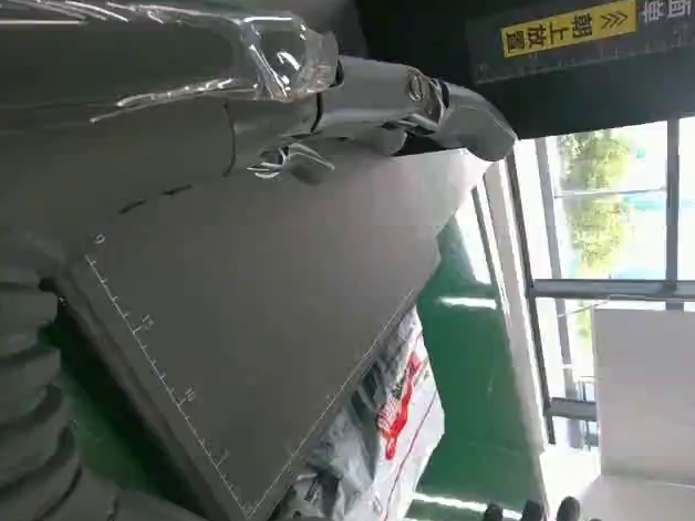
1. need distance pixel (393, 142) to the parcel at (389, 433)
Reply in plain English.
I'd say 28.4 cm.
2. Guess how far the parcel at (389, 433) is from the lens. Reply in plain English.
The camera is 46.5 cm from the parcel at (389, 433).
3. What depth would a depth sensor at the camera report for pixel (89, 449)? Reply in plain English.
It's roughly 24.5 cm from the lens.
